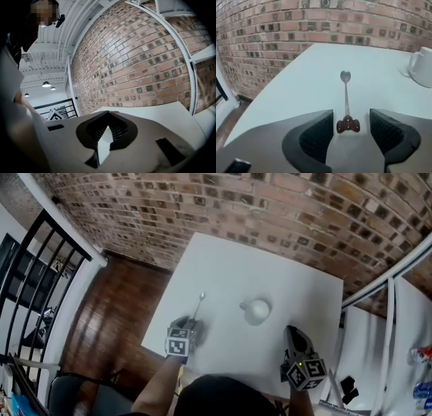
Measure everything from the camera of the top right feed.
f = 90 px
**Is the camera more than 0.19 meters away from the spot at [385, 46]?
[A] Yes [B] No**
A

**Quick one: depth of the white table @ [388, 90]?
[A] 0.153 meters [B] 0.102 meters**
A

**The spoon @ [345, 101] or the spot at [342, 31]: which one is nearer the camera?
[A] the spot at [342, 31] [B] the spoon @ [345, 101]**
B

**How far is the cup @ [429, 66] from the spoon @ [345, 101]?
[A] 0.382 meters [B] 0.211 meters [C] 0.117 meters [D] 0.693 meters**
B

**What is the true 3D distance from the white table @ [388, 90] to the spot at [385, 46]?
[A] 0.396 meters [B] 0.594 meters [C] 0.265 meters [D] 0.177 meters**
A

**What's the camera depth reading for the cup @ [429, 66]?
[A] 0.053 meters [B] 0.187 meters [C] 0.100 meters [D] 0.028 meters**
C

